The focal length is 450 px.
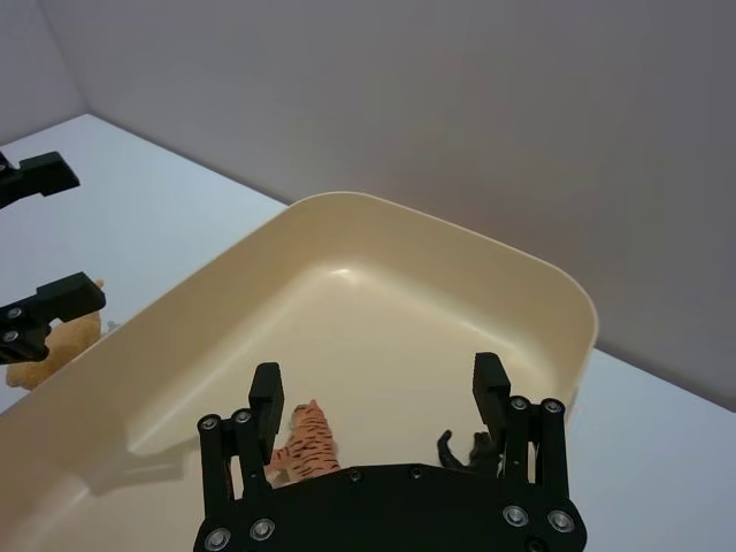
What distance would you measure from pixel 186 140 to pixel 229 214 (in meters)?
0.136

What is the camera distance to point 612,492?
0.904ft

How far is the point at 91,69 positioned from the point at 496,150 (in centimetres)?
56.3

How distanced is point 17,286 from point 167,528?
0.304 metres

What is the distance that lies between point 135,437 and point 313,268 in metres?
0.189

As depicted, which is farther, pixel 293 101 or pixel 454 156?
pixel 293 101

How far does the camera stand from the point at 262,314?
0.376 meters

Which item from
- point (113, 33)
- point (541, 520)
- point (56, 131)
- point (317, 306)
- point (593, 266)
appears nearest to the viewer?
point (541, 520)

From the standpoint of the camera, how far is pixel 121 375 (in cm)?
29.1

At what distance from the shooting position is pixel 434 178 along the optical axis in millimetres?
351

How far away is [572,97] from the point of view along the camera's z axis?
25.1cm

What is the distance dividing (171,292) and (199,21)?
25.8 cm

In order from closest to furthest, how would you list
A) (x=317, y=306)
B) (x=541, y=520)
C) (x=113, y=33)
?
(x=541, y=520), (x=317, y=306), (x=113, y=33)

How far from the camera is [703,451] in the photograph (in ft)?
0.950

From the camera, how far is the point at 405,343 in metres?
0.355

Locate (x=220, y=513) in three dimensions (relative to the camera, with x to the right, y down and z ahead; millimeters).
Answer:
(-34, 56, 105)

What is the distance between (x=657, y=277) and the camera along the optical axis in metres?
0.288

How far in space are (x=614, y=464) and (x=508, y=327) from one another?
11.2 centimetres

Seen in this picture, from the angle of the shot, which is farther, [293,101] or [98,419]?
[293,101]

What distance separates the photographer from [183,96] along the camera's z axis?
19.39 inches

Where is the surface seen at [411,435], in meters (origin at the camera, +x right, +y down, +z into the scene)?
(0.030, 0.106, 0.302)

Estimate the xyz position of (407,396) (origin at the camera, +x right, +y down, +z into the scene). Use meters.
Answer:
(0.029, 0.085, 0.323)

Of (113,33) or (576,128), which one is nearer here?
(576,128)
